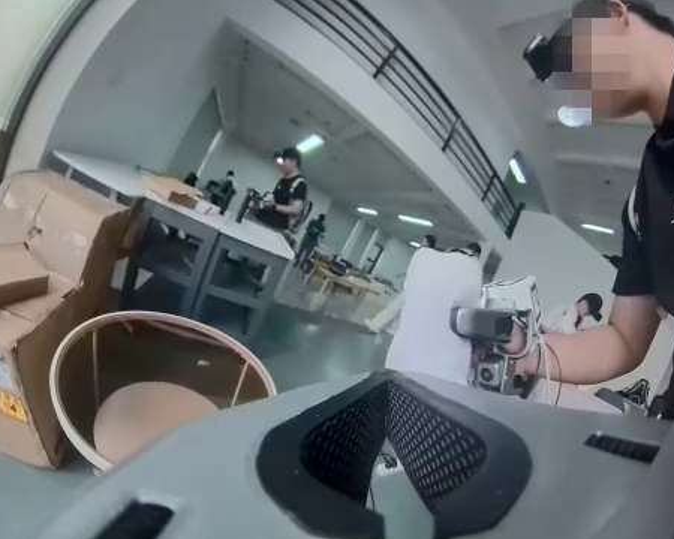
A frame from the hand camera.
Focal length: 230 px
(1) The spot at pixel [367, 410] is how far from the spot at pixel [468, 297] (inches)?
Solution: 6.3 inches.
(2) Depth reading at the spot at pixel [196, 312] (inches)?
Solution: 48.4 inches.
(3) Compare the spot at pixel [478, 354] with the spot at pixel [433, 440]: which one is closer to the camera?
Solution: The spot at pixel [433, 440].
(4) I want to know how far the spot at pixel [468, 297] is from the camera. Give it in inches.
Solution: 7.7 inches.
